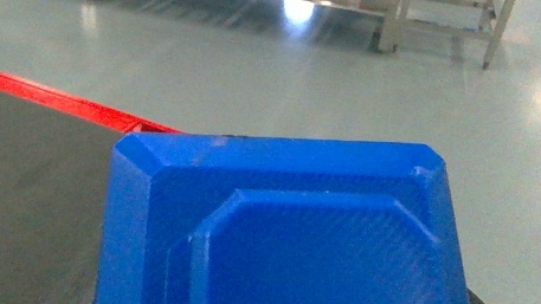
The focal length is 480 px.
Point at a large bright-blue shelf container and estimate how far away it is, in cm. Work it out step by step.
Position in the image: (265, 259)
Opposite edges: (101, 258), (461, 258)
Apparent span = 461 − 101 = 360 px
Physical span ≈ 4.9 cm
Depth = focal length × physical span ÷ apparent span = 480 × 4.9 ÷ 360 = 6.5 cm
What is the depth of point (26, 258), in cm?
36.3
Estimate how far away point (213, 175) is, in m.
0.064
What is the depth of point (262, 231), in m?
0.061
